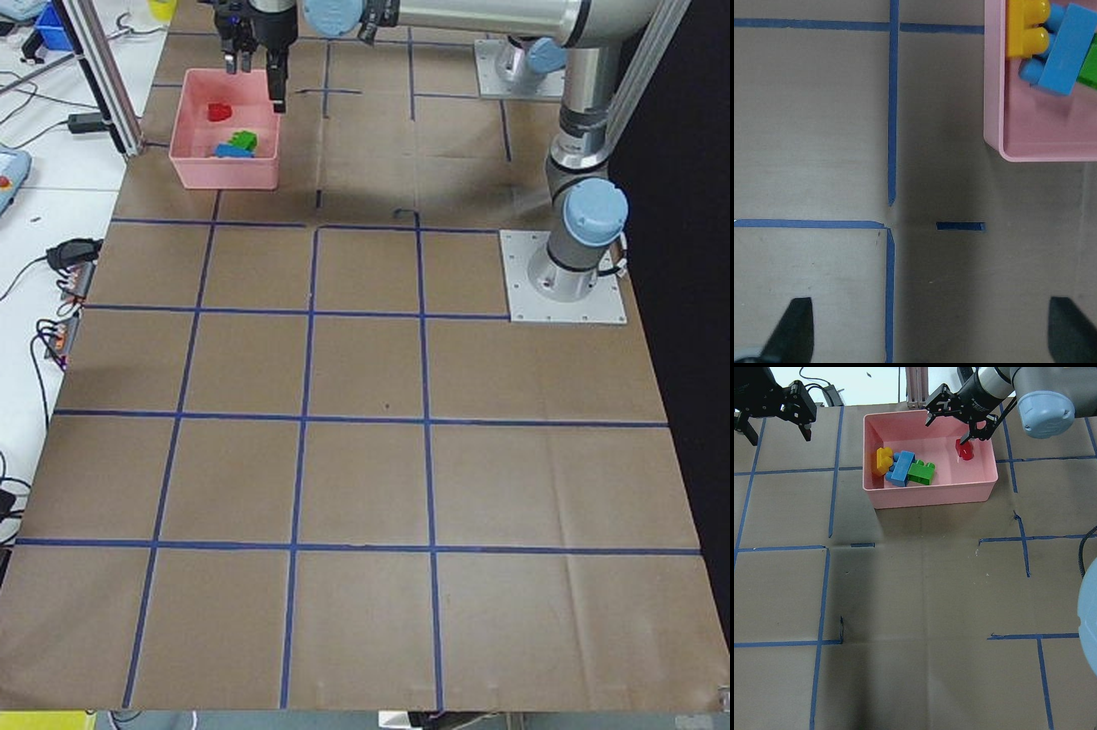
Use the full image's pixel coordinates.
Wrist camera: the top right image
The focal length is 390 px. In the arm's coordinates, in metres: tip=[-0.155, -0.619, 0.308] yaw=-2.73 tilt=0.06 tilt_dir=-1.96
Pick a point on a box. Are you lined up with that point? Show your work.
Box: pixel (993, 87)
Going straight down, the gripper lands at: (905, 192)
Offset right in the image ~ 0.093 m
Offset up in the image ~ 0.118 m
Image right, in the arm's axes = (cos(yaw), sin(yaw)) = (cos(-2.73), sin(-2.73)) = (-0.916, -0.400)
Image up, in the arm's axes = (-sin(yaw), cos(yaw)) = (0.400, -0.916)
Move = offset right * image right + offset up * image up = 0.093 * (-0.916, -0.400) + 0.118 * (0.400, -0.916) = (-0.038, -0.145) m
Goal = tip + move = (-0.155, -0.619) + (-0.038, -0.145) = (-0.193, -0.764) m
Length of the move = sqrt((-0.038)**2 + (-0.145)**2) = 0.150 m
Lined up (within 0.02 m)? 0.150 >= 0.02, so no
